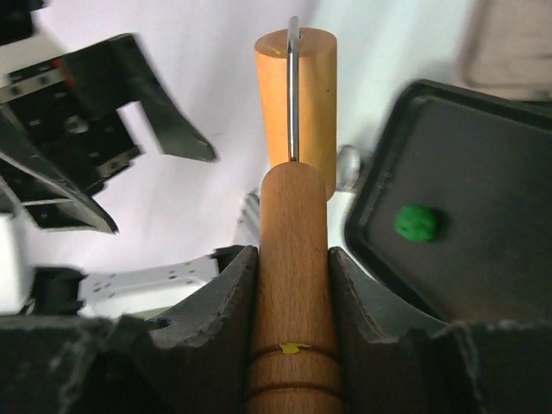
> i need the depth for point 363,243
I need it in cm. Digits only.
51.7
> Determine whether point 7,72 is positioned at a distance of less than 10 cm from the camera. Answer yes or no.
no
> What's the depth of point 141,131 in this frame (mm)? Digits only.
759
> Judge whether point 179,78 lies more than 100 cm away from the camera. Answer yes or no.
no
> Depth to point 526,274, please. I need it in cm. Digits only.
31.9
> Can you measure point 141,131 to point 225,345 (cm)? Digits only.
74.7
